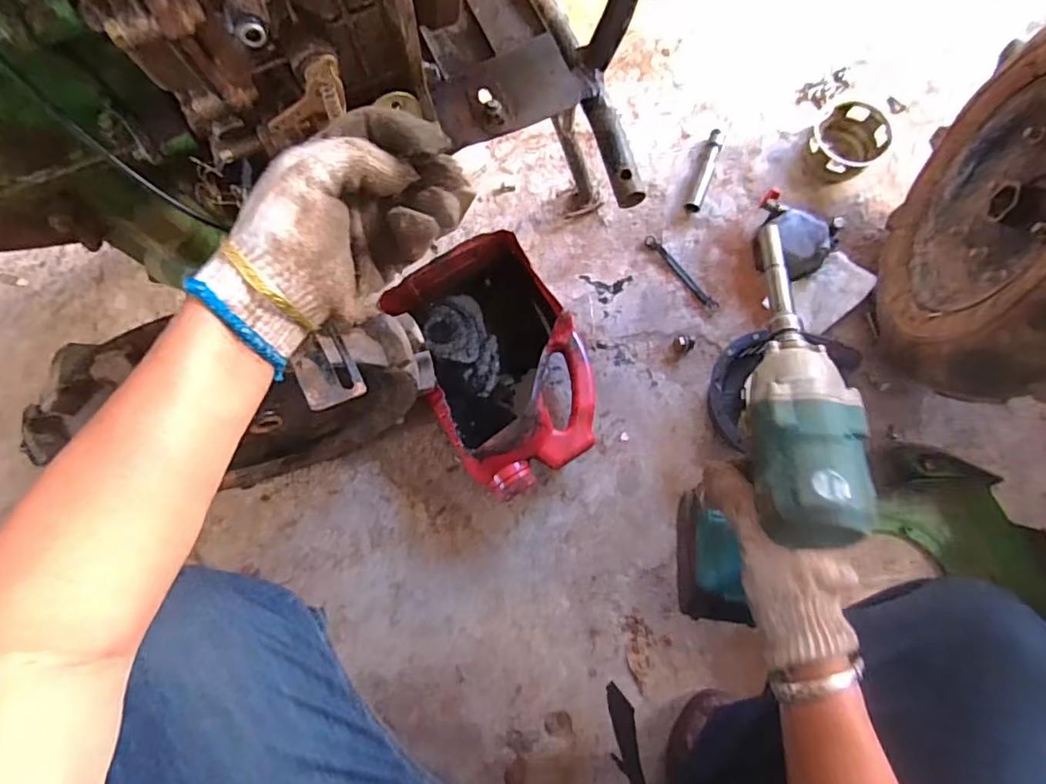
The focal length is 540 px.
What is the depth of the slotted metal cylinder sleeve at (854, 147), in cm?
74.6
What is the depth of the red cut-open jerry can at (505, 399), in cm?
67.2
